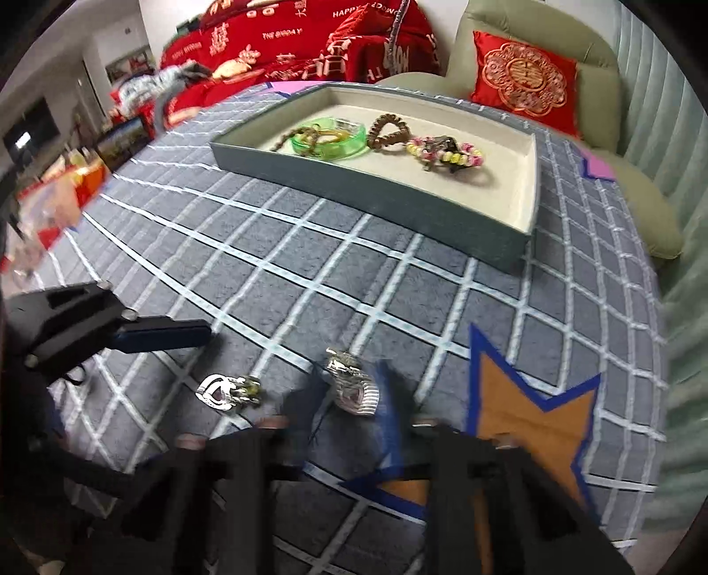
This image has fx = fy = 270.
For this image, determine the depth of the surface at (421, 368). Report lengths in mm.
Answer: The surface at (421, 368) appears at a camera distance of 129 millimetres.
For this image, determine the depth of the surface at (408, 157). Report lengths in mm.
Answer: The surface at (408, 157) appears at a camera distance of 222 millimetres.
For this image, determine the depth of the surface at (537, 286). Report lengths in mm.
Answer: The surface at (537, 286) appears at a camera distance of 148 millimetres.
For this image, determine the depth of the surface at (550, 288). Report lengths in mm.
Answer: The surface at (550, 288) appears at a camera distance of 148 millimetres.
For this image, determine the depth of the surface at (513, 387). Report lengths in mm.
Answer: The surface at (513, 387) appears at a camera distance of 119 millimetres.
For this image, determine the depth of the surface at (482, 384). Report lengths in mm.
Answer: The surface at (482, 384) appears at a camera distance of 122 millimetres.
